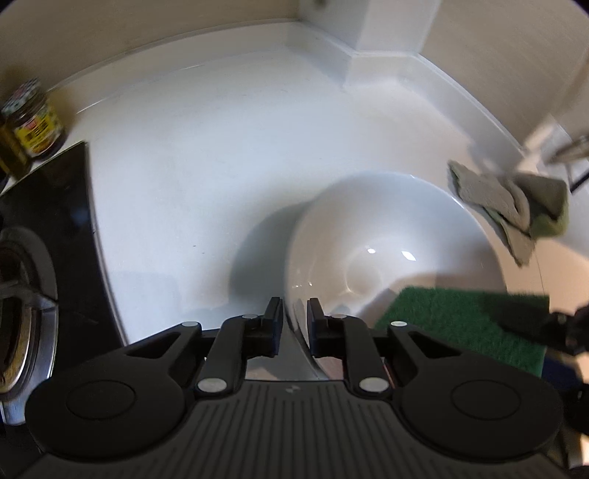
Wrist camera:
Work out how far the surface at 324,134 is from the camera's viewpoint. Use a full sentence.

The z-distance from the camera to the surface at 324,134 is 11.9in.

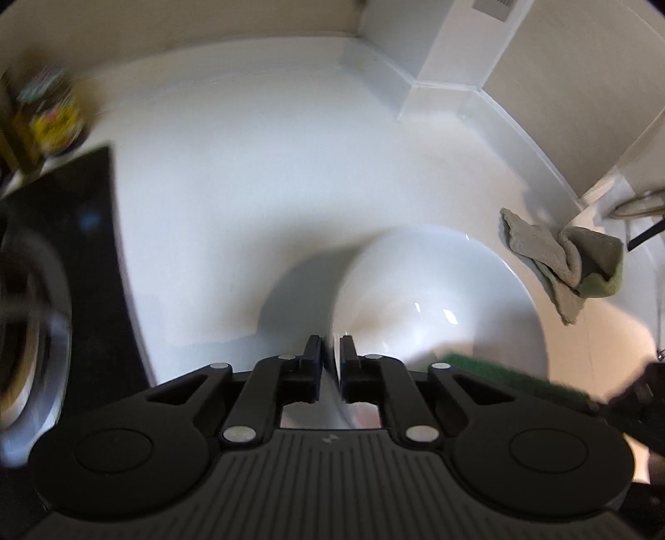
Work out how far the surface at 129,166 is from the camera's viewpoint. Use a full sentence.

The z-distance from the camera to the surface at 129,166 is 10.0in.

